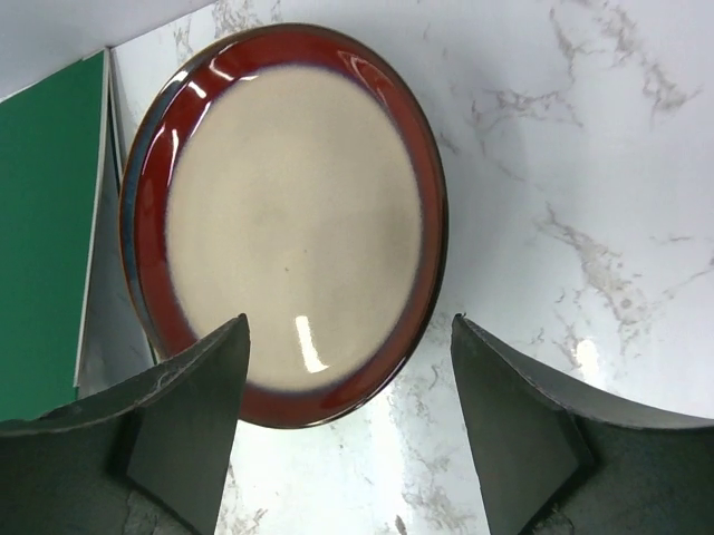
**Say which is nearer to the lens: the spot at pixel 519,56 or the spot at pixel 710,161.**
the spot at pixel 710,161

**hey which is further back, the spot at pixel 54,74 or the spot at pixel 307,344**
the spot at pixel 54,74

**The spot at pixel 307,344 to the spot at pixel 710,161, how far (m)?**
approx. 0.202 m

**So how far away from us is the spot at pixel 463,100 in this picture (m)?**
approx. 0.229 m

